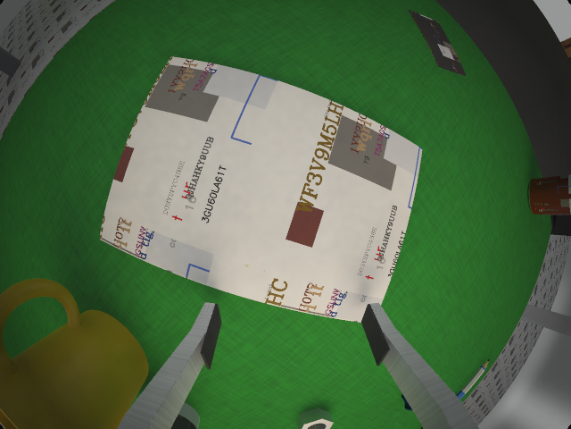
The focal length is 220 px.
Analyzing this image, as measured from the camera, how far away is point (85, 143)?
10.5cm

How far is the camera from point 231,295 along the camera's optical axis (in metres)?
0.122

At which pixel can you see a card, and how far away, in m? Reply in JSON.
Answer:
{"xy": [438, 43], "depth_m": 0.148}

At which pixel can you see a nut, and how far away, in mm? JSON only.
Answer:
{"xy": [313, 418], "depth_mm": 120}

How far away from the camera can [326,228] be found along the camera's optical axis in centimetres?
11.9

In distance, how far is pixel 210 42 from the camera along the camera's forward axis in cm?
11.7

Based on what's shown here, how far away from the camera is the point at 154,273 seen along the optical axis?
0.115 m

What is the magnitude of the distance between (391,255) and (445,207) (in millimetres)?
72

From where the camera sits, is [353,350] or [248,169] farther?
[353,350]

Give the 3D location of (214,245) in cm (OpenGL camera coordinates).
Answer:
(-3.7, -1.6, -11.0)

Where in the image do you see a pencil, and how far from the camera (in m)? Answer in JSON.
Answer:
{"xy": [472, 378], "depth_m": 0.161}

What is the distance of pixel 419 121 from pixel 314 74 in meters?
0.090

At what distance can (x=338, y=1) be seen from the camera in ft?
0.431

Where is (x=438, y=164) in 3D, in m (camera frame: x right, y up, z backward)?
(0.122, 0.040, -0.143)

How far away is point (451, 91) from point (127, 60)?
0.285 meters

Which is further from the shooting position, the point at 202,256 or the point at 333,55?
the point at 333,55

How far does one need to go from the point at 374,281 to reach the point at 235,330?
0.091m

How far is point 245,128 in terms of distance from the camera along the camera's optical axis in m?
0.112

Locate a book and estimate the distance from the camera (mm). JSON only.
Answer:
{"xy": [262, 191], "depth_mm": 114}

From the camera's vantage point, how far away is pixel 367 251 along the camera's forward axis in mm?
122

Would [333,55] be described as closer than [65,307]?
No
